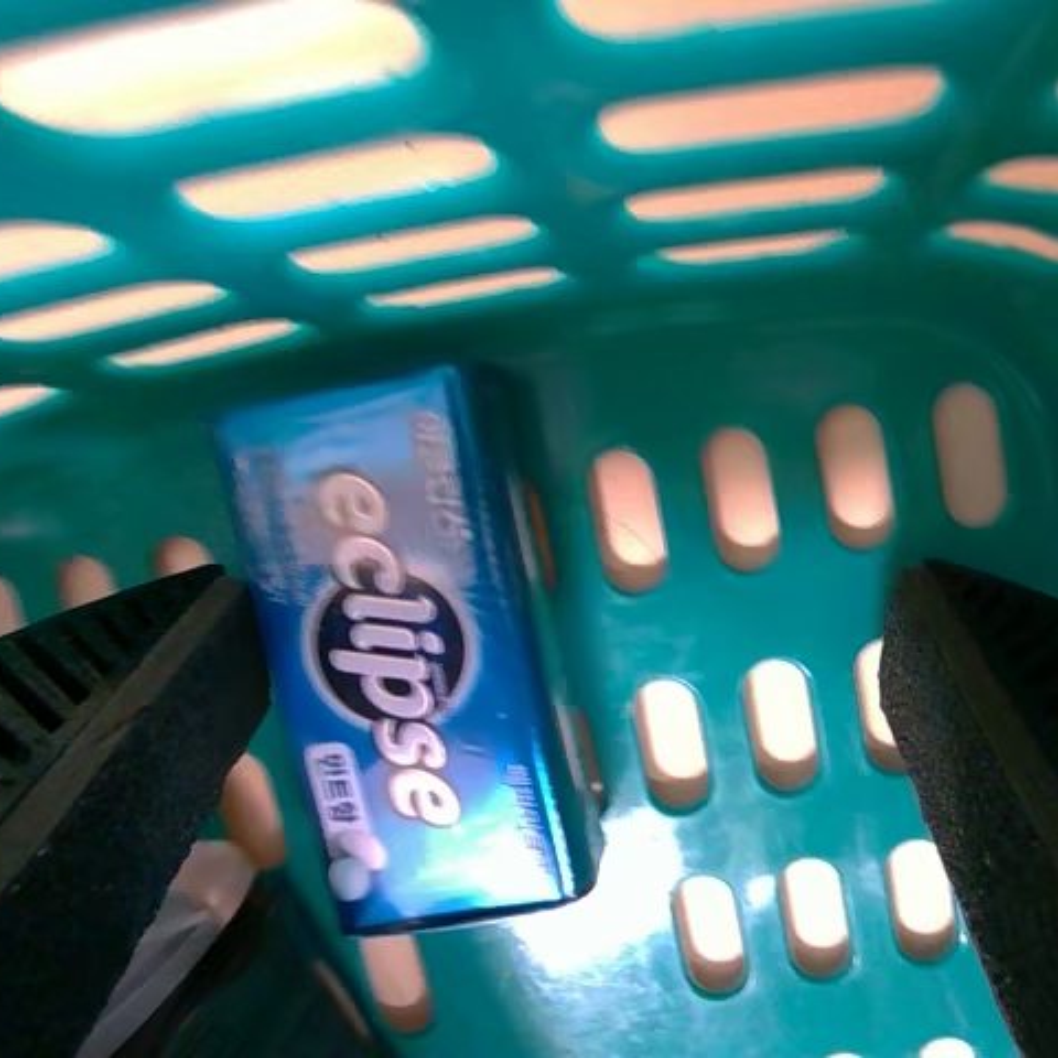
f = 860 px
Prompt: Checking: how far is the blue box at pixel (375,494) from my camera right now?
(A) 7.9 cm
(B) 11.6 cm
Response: (B)

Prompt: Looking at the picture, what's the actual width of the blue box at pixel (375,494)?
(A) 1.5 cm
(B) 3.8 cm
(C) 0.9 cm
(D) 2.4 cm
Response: (B)

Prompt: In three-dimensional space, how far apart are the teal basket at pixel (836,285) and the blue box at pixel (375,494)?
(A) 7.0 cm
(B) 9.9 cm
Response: (A)

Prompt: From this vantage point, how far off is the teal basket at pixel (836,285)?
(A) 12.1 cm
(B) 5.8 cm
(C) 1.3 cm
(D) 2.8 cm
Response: (A)

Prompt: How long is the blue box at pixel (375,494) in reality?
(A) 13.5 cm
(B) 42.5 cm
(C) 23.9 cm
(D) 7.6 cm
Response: (D)

